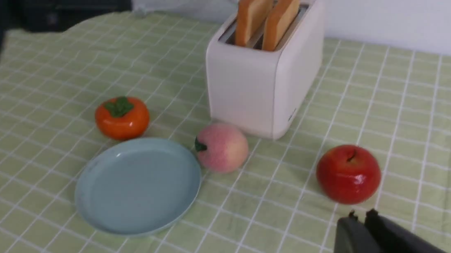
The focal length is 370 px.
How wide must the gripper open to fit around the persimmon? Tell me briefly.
I'd say 8.7 cm.
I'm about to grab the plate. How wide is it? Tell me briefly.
The plate: about 18.7 cm.
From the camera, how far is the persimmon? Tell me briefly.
Estimated at 60.8 cm.
